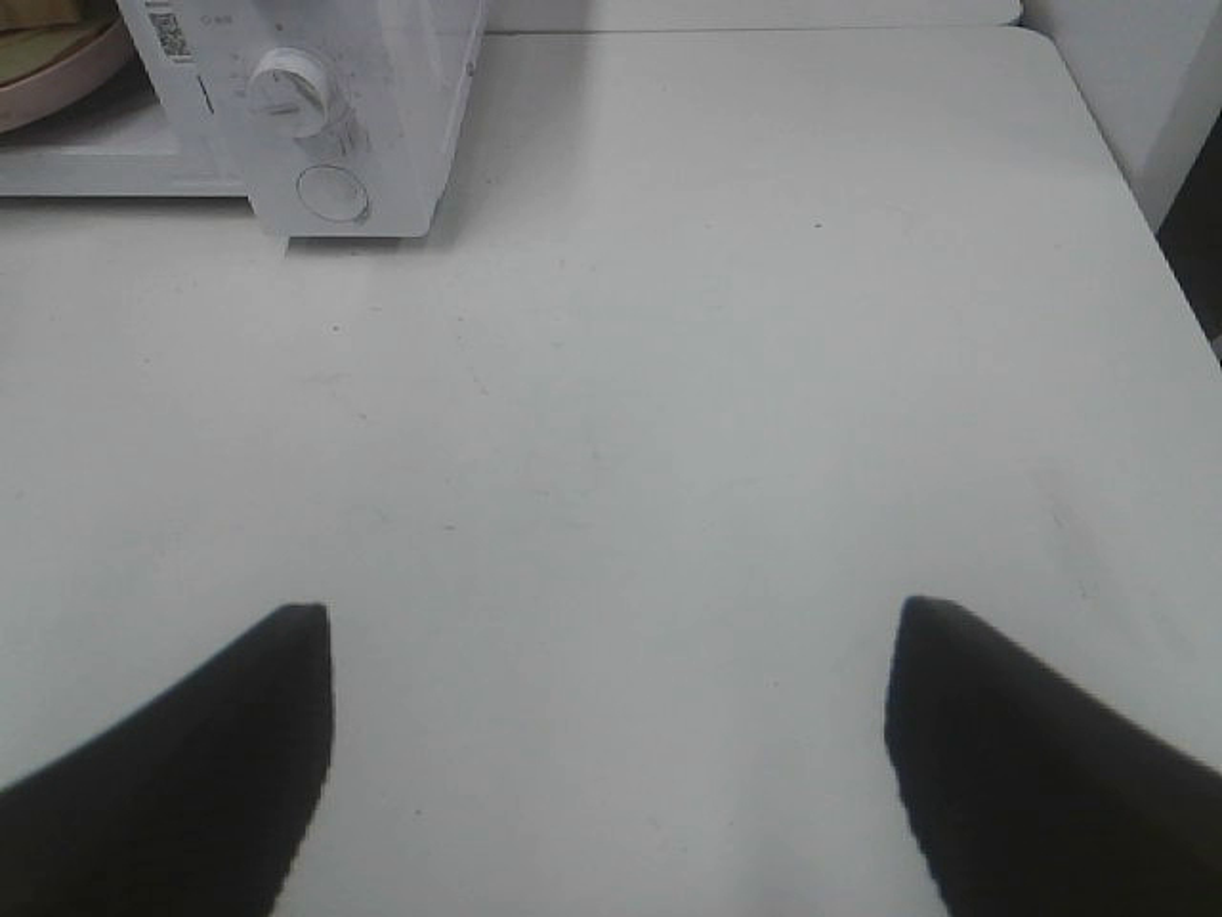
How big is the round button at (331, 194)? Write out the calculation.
Real span ~ 3.6 cm
Edges: (298, 194), (367, 194)
Span in pixels = 367 - 298 = 69 px
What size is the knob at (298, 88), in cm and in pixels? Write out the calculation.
Real span ~ 3.9 cm
Edges: (270, 125), (319, 62)
Span in pixels = sqrt((319 - 270)**2 + (125 - 62)**2) = 80 px
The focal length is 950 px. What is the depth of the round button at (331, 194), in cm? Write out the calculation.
Depth = focal length * real span / span in pixels = 950 * 3.6 / 69 = 49.6 cm
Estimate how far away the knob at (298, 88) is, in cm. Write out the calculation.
Depth = focal length * real span / span in pixels = 950 * 3.9 / 80 = 46.3 cm
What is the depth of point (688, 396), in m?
0.463
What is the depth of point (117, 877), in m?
0.069
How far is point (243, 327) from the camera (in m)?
0.506
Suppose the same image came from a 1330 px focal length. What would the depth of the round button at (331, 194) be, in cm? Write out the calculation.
Depth = focal length * real span / span in pixels = 1330 * 3.6 / 69 = 69.4 cm
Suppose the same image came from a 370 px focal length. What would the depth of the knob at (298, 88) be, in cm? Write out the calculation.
Depth = focal length * real span / span in pixels = 370 * 3.9 / 80 = 18.0 cm
